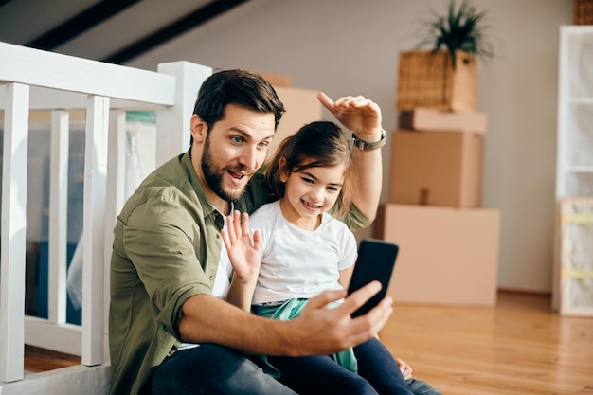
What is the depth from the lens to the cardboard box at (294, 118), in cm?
352.0
